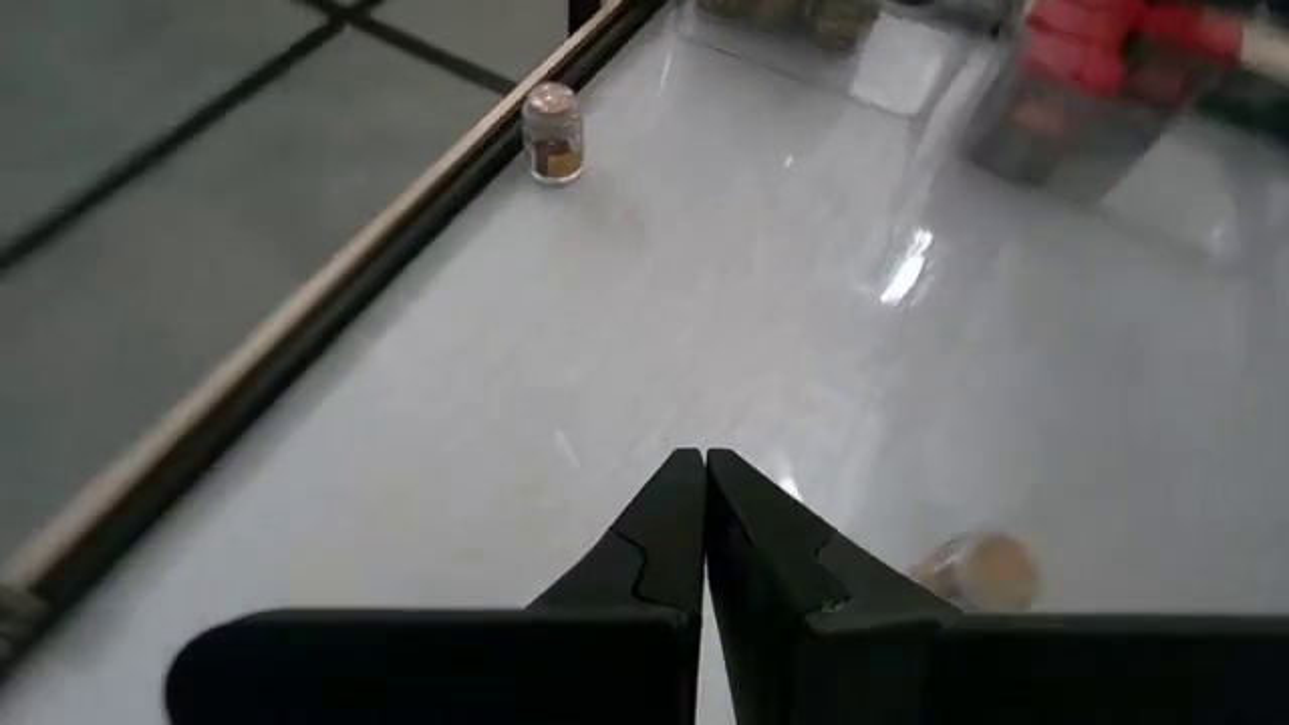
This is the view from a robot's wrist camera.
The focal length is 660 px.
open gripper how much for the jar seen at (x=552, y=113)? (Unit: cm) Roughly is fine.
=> 4 cm
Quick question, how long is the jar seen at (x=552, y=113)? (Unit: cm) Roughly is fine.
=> 7 cm
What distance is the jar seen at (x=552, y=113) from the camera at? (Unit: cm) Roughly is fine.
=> 42 cm
